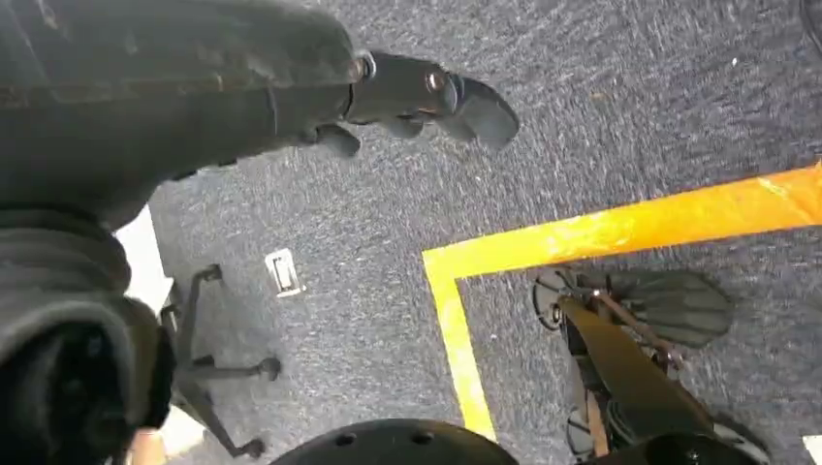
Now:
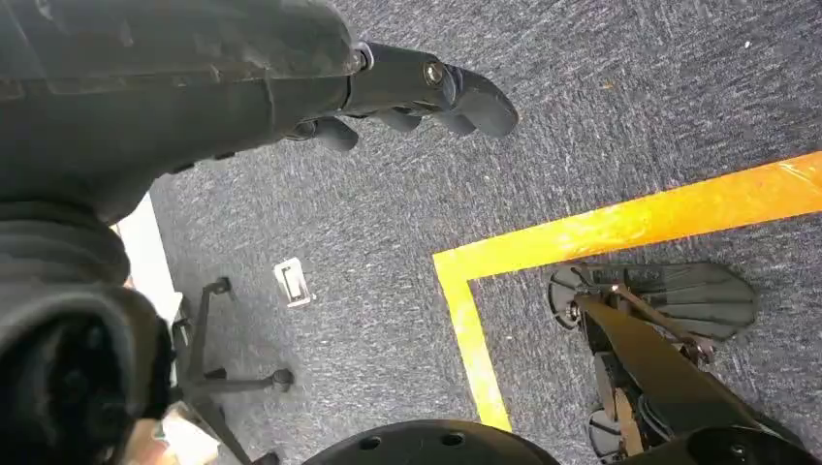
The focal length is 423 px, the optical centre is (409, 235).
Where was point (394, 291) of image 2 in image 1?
[383, 285]
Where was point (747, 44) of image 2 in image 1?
[734, 61]
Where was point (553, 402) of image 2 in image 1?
[533, 400]
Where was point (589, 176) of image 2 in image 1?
[578, 182]
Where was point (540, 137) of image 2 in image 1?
[531, 141]
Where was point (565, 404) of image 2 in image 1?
[545, 403]
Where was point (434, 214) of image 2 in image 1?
[425, 212]
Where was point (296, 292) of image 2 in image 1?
[286, 282]
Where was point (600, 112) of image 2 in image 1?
[591, 120]
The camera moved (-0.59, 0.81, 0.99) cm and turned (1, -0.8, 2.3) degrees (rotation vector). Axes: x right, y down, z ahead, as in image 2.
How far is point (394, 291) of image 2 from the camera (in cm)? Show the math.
Match in image 1: (383, 285)
Lens distortion: small
Without the rotation = (383, 285) rotated by (-1, 0.8, -2.3) degrees = (391, 293)
Disparity in x = 391 - 394 = -3 px, too small to triangulate
Depth ≈ 83.0 cm
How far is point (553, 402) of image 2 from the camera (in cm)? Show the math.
Match in image 1: (533, 400)
Lens distortion: small
Without the rotation = (533, 400) rotated by (-1, 0.8, -2.3) degrees = (547, 404)
Disparity in x = 547 - 553 = -6 px, too small to triangulate
Depth ≈ 66.7 cm
